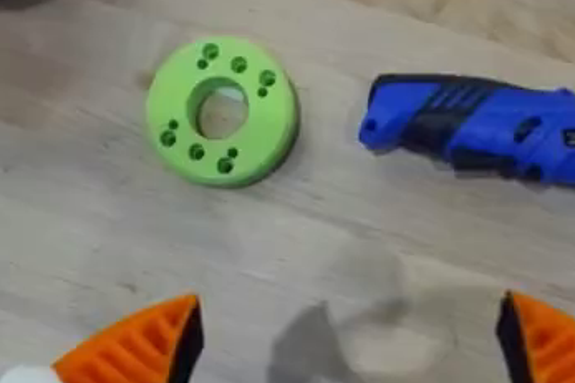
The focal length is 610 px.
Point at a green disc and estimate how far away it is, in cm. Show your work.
Location: (216, 63)
Opposite edges: (168, 58), (275, 166)
Size in pixels = sqrt((275 - 168)^2 + (166 - 58)^2) = 152 px
True size: about 9.1 cm
Depth = focal length * true size / size in pixels = 610 * 9.1 / 152 = 36.5 cm
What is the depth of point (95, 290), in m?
0.381
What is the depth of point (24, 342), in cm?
38.4
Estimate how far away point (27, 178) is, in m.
0.387
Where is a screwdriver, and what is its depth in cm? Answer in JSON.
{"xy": [536, 136], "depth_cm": 32.3}
